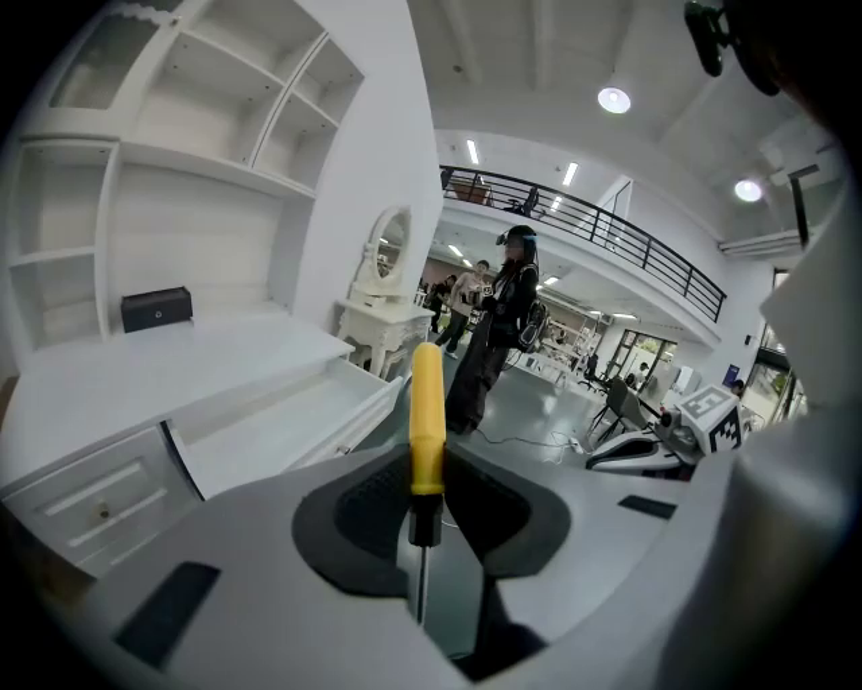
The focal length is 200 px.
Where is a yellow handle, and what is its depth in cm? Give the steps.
Pixel: (426, 396)
Edge pixels: (410, 419), (443, 419)
Apparent size = 443 - 410 = 33 px
Actual size ≈ 2.0 cm
Depth = focal length · actual size / apparent size = 200 · 2.0 / 33 = 12.1 cm
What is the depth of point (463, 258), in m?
5.346
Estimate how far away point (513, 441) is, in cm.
173.7
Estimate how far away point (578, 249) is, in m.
3.042
